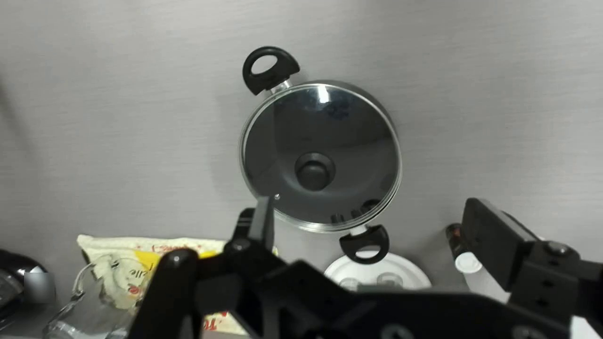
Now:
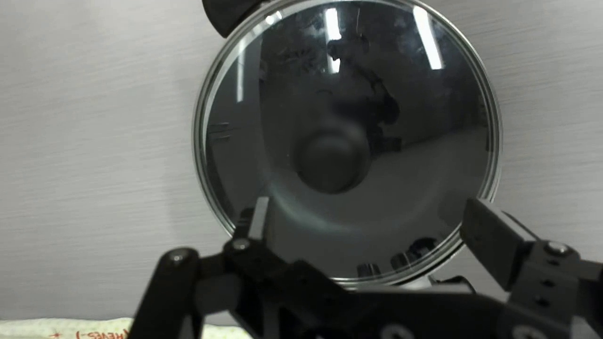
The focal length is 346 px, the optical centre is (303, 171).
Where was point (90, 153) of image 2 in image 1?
[156, 137]
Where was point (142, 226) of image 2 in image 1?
[194, 184]
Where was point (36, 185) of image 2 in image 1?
[117, 155]
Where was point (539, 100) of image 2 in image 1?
[438, 126]
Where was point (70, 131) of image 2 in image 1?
[141, 122]
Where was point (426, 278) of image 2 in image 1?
[362, 225]
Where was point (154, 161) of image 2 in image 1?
[201, 145]
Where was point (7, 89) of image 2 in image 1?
[91, 90]
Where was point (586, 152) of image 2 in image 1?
[461, 156]
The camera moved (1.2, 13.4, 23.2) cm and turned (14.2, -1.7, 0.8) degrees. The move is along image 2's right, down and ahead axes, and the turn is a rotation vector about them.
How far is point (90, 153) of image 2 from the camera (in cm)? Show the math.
Same point in image 1: (156, 137)
Lens distortion: small
Without the rotation = (156, 137) rotated by (-14.2, 1.7, -0.8) degrees = (167, 225)
Parallax in x = 167 - 90 = 77 px
Pixels from centre = 167 - 303 = -136 px
Depth = (focal length * move right - pixels from centre * move ahead) / parallax = (346 * 1.2 - (-136) * 23.2) / 77 = (415.2 - (-3155.2)) / 77 = 3570.4 / 77 = 46.4 cm
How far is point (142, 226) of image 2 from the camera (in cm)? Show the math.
Same point in image 1: (194, 184)
Lens distortion: small
Without the rotation = (194, 184) rotated by (-14.2, 1.7, -0.8) degrees = (202, 274)
Parallax in x = 202 - 142 = 60 px
Pixels from centre = 202 - 303 = -101 px
Depth = (focal length * move right - pixels from centre * move ahead) / parallax = (346 * 1.2 - (-101) * 23.2) / 60 = (415.2 - (-2343.2)) / 60 = 2758.4 / 60 = 46.0 cm
